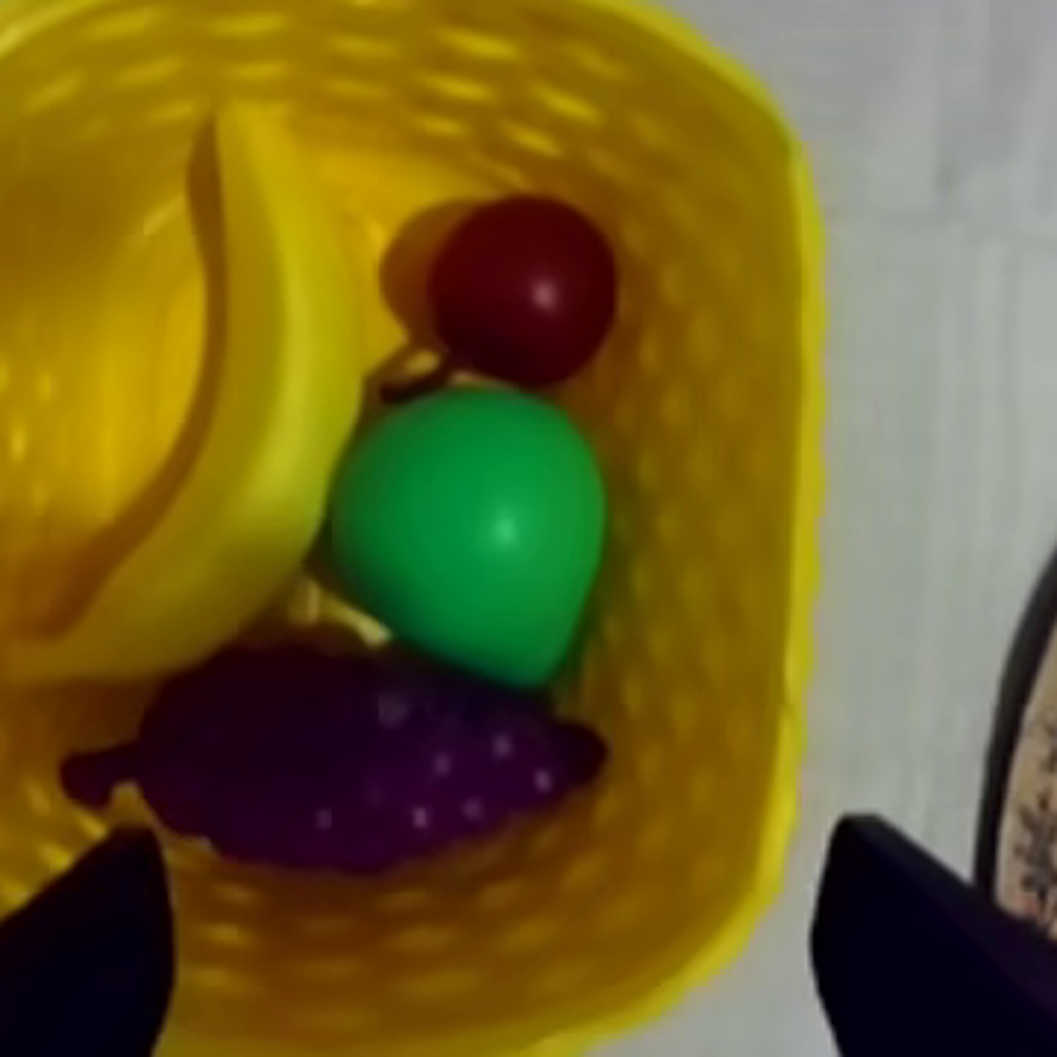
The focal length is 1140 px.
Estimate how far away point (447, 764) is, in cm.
26.6
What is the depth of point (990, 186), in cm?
34.1
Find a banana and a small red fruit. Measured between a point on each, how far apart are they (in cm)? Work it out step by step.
Banana: at (236, 394), depth ≈ 28.9 cm
Small red fruit: at (521, 286), depth ≈ 28.0 cm
Gap across the image ≈ 7.8 cm
Depth gap = 28.9 − 28.0 = 0.9 cm
Total distance = √(gap across the image² + depth gap²) = √(7.8² + 0.9²) = 7.9 cm
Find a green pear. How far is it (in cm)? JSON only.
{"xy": [474, 527], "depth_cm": 26.2}
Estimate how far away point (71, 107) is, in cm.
23.6
